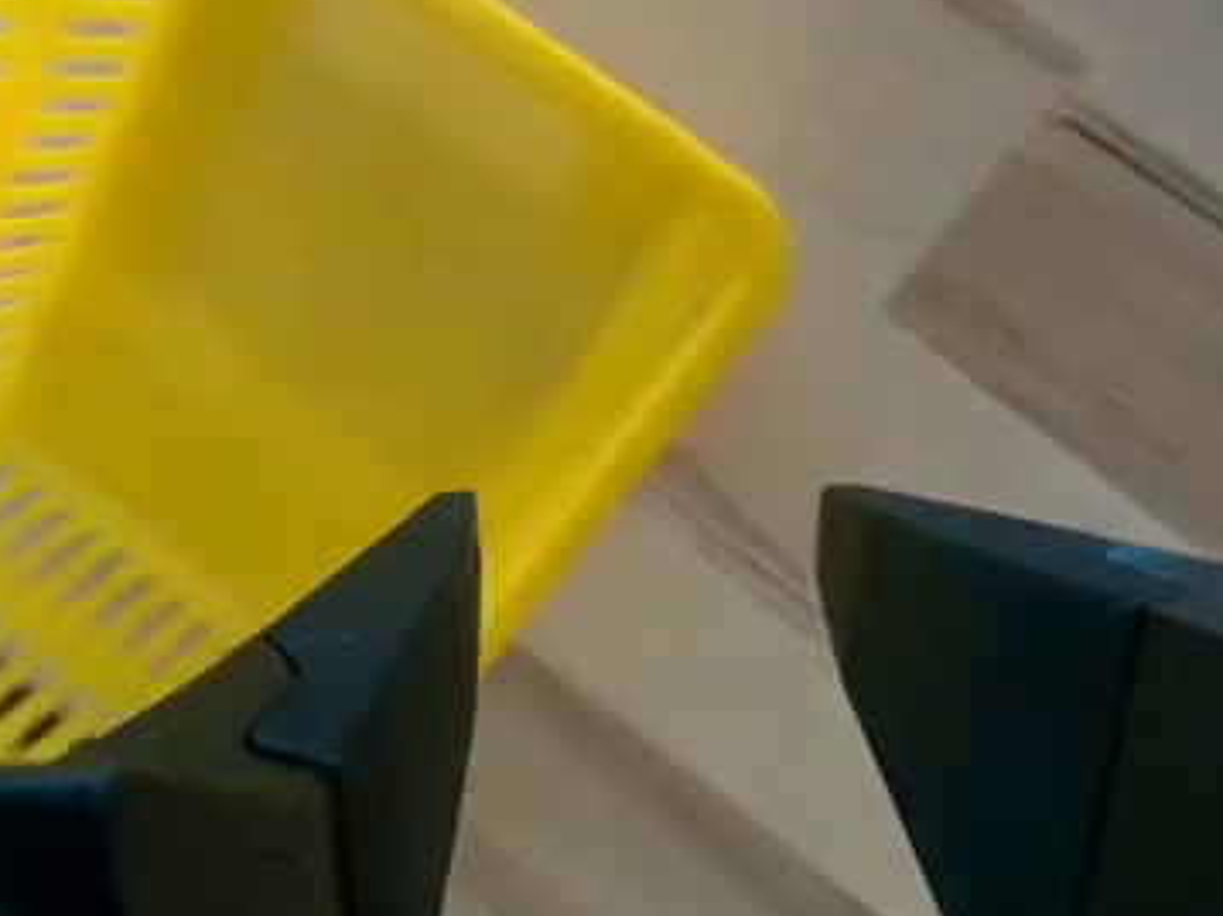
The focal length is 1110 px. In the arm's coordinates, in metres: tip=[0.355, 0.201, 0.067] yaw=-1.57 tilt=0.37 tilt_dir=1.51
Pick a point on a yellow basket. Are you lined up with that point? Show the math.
Yellow basket: at (240, 258)
Where the gripper would land: (785, 319)
Offset right in the picture ≈ -0.094 m
Offset up in the picture ≈ 0.003 m
Picture right, in the arm's axes = (cos(yaw), sin(yaw)) = (cos(-1.57), sin(-1.57)) = (0.001, -1.000)
Picture up, in the arm's axes = (-sin(yaw), cos(yaw)) = (1.000, 0.001)
Move = offset right · picture right + offset up · picture up = -0.094 · (0.001, -1.000) + 0.003 · (1.000, 0.001) = (0.003, 0.094) m
New position = tip + move = (0.355, 0.201) + (0.003, 0.094) = (0.358, 0.295) m
Distance to move = √(0.003² + 0.094²) = 0.094 m
Lined up (within 0.02 m)? 0.094 ≥ 0.02, so no
